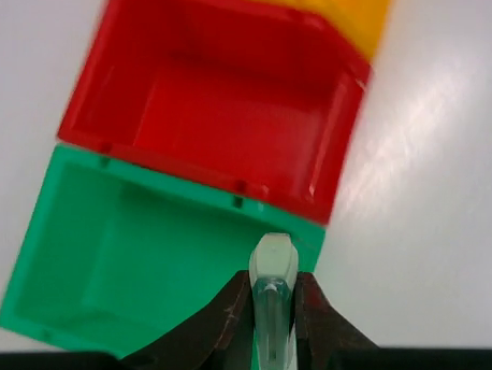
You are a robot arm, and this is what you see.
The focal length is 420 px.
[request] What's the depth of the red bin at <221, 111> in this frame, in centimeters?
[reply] Roughly 33.8cm from the viewpoint.
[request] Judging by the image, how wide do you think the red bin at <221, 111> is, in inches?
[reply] Around 4.7in across.
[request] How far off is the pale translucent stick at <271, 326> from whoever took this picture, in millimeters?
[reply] Approximately 136mm.
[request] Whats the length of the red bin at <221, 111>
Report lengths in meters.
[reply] It's about 0.178m long.
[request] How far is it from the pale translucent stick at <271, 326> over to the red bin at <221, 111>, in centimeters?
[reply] roughly 24.4cm
